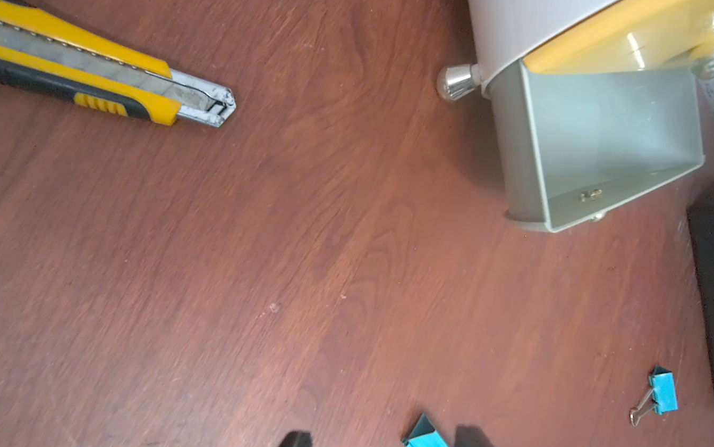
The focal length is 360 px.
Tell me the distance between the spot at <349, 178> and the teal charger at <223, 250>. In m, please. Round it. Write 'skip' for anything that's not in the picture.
skip
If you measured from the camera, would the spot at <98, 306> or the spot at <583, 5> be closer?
the spot at <583, 5>
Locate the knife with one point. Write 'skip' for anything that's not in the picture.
<50, 53>
